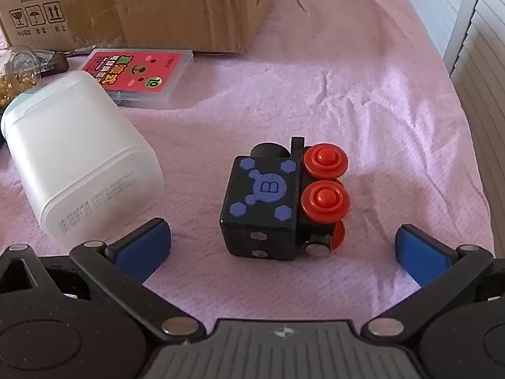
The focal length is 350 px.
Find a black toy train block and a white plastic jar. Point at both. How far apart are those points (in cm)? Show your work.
Black toy train block: at (286, 204), depth ≈ 13.3 cm
White plastic jar: at (89, 173), depth ≈ 12.4 cm
Difference across the image ≈ 8.0 cm
Depth difference = 13.3 - 12.4 = 0.9 cm
Straight-line distance = sqrt(difference across the image^2 + depth difference^2) = sqrt(8.0^2 + 0.9^2) = 8.1 cm
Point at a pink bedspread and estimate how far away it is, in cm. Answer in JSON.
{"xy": [343, 65], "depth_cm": 24.4}
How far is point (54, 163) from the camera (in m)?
0.126
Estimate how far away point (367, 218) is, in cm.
15.8
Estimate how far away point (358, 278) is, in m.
0.138
